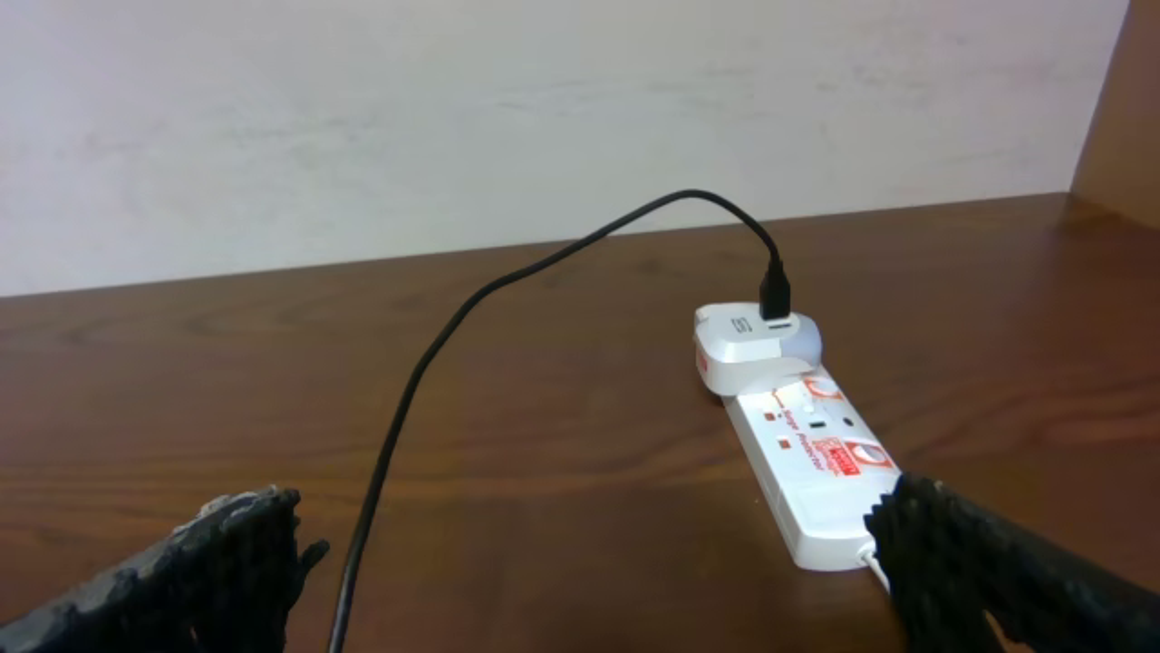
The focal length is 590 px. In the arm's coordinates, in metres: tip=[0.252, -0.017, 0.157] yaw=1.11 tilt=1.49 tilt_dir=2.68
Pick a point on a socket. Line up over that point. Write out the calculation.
Socket: at (820, 456)
Spot straight below the gripper: below the picture
Error right in the picture ~ 0.111 m
Error up in the picture ~ 0.162 m
Picture right, in the arm's axes = (cos(yaw), sin(yaw)) = (cos(1.11), sin(1.11)) = (0.445, 0.896)
Picture up, in the arm's axes = (-sin(yaw), cos(yaw)) = (-0.896, 0.445)
Move = error right * picture right + error up * picture up = 0.111 * (0.445, 0.896) + 0.162 * (-0.896, 0.445) = (-0.096, 0.172) m
New position = tip + move = (0.252, -0.017) + (-0.096, 0.172) = (0.156, 0.155) m
Length of the move = sqrt((-0.096)**2 + 0.172**2) = 0.197 m
Already lined up (within 0.02 m)? 0.197 >= 0.02, so no
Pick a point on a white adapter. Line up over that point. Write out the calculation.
White adapter: at (753, 345)
Spot straight below the gripper: below the picture
Error right in the picture ~ 0.091 m
Error up in the picture ~ 0.219 m
Picture right, in the arm's axes = (cos(yaw), sin(yaw)) = (cos(1.11), sin(1.11)) = (0.445, 0.896)
Picture up, in the arm's axes = (-sin(yaw), cos(yaw)) = (-0.896, 0.445)
Move = error right * picture right + error up * picture up = 0.091 * (0.445, 0.896) + 0.219 * (-0.896, 0.445) = (-0.156, 0.179) m
New position = tip + move = (0.252, -0.017) + (-0.156, 0.179) = (0.096, 0.162) m
Length of the move = sqrt((-0.156)**2 + 0.179**2) = 0.237 m
Already lined up (within 0.02 m)? 0.237 >= 0.02, so no
